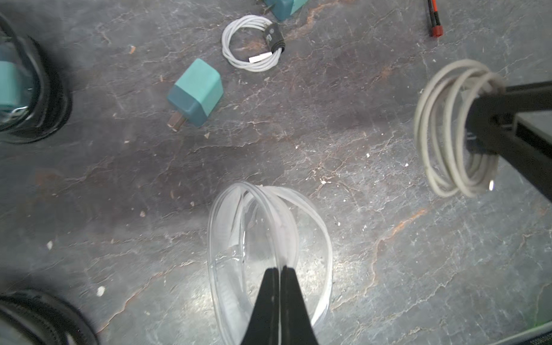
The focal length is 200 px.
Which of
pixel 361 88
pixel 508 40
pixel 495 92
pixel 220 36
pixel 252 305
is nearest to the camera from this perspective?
pixel 495 92

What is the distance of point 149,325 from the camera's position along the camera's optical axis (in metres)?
0.195

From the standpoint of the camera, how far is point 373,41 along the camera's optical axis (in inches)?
9.93

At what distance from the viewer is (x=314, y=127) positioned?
233 mm

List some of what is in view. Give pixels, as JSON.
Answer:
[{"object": "clear pouch", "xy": [235, 230]}]

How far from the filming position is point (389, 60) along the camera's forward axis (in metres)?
0.254

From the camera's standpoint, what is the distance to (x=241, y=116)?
0.221 meters

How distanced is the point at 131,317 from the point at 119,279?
0.115 feet

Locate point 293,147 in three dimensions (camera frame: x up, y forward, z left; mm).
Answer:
(27, 228, -21)

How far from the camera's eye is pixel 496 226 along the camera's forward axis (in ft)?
0.868

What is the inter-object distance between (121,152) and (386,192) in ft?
0.960

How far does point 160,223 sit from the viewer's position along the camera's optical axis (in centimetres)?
20.2

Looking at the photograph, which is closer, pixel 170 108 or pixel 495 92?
pixel 495 92

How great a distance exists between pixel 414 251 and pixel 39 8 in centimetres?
46.9

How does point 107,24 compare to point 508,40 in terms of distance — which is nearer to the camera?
point 107,24

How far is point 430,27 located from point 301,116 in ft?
0.731

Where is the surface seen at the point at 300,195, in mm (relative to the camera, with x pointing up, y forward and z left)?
(-24, 225, -28)

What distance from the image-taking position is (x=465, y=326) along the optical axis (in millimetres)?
248
